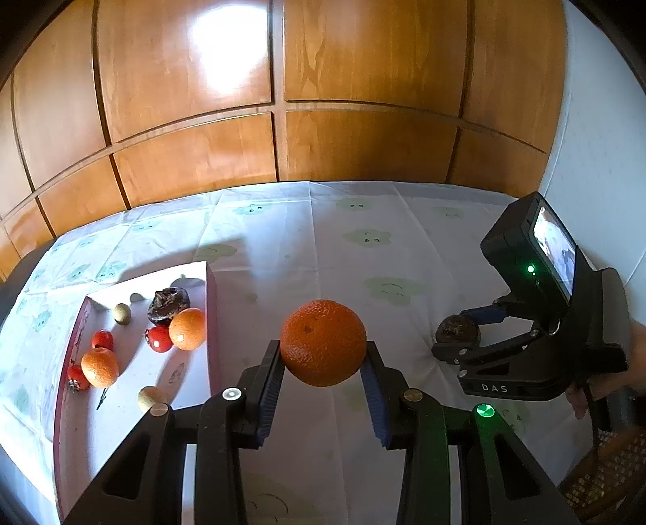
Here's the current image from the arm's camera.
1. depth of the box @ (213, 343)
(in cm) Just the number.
19.3
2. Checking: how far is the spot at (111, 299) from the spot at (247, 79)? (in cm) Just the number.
40.5
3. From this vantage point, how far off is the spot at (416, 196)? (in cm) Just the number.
43.1
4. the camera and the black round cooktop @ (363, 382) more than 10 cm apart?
black round cooktop not visible
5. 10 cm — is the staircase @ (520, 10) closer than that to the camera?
not in the image
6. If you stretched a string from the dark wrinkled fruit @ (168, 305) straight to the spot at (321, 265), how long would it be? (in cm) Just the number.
17.4
